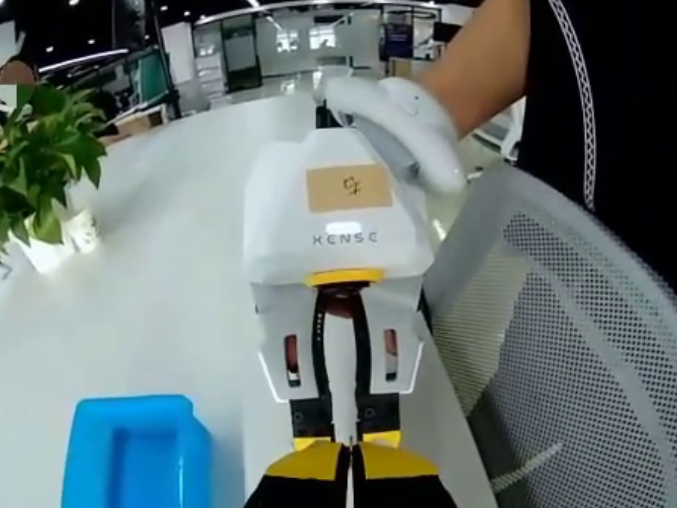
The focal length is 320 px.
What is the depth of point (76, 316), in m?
0.33
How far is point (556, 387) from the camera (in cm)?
20.0
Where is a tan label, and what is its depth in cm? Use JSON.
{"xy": [357, 185], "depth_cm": 9.0}
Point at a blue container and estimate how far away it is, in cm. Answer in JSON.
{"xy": [138, 452], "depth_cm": 21.1}
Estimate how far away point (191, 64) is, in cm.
380.0
